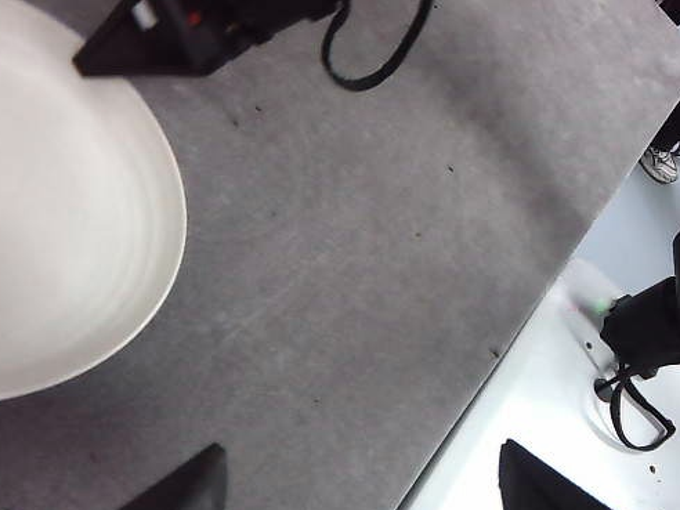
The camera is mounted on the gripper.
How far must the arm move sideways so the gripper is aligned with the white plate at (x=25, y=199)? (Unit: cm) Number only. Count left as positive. 17.0
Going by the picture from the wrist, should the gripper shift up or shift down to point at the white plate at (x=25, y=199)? up
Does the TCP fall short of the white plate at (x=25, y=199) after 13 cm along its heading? yes
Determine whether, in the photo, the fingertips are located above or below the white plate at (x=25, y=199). below
